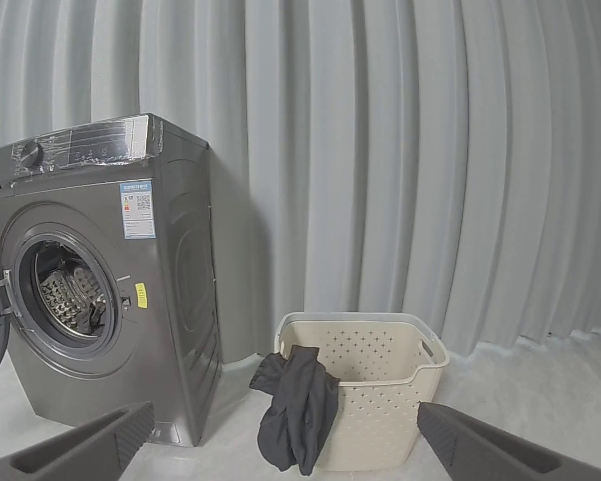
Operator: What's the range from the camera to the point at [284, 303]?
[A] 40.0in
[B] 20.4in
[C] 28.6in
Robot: A
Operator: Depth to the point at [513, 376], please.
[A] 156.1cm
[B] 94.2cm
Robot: B
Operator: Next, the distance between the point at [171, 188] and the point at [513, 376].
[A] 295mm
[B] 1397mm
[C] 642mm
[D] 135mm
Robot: B
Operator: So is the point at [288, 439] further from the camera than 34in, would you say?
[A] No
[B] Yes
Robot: A
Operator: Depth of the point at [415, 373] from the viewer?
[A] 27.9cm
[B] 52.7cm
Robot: B
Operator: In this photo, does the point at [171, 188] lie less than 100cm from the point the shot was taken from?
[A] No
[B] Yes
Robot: B
